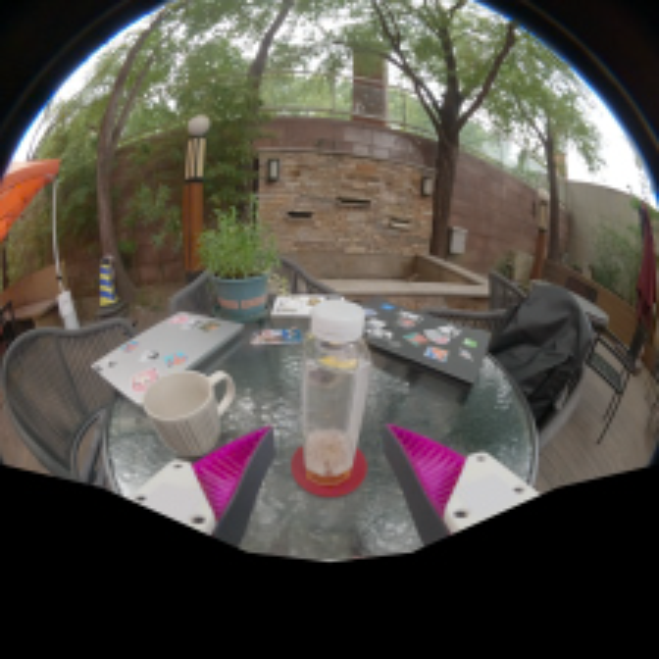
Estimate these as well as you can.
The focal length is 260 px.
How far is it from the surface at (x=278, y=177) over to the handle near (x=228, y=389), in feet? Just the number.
10.3
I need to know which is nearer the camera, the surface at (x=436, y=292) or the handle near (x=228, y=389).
handle near (x=228, y=389)
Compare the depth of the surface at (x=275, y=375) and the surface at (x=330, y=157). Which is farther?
surface at (x=330, y=157)
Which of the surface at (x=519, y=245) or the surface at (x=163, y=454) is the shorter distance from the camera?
surface at (x=163, y=454)
